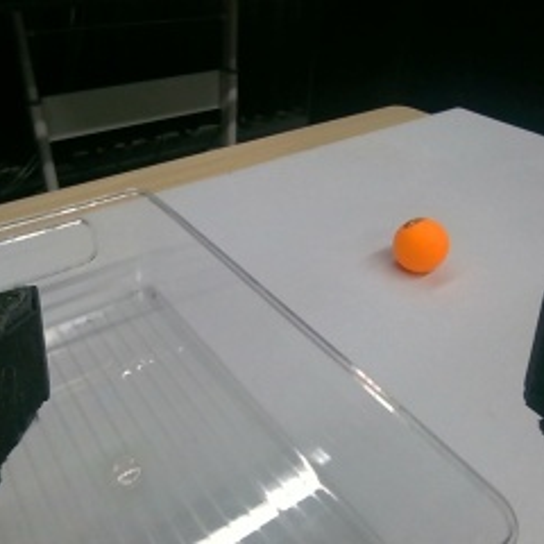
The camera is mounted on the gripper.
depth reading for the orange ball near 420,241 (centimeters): 35.9
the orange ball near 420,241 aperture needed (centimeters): 3.9
